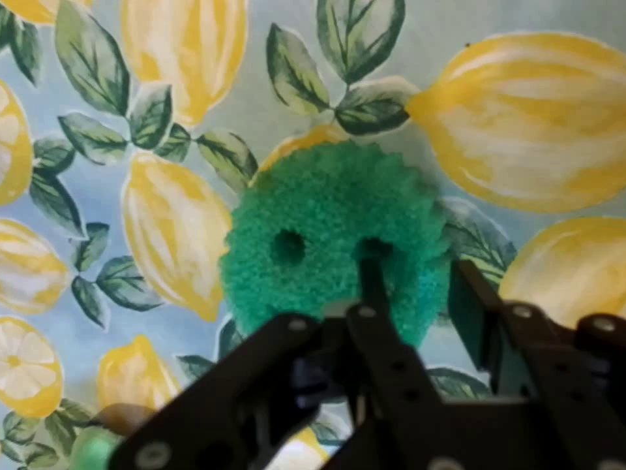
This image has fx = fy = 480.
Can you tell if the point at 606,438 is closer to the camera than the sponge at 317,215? yes
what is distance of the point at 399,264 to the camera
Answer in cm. 18.2
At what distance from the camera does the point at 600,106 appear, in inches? 6.8
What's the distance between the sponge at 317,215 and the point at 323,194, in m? 0.009
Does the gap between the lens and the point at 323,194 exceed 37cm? no
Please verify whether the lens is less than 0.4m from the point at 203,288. yes
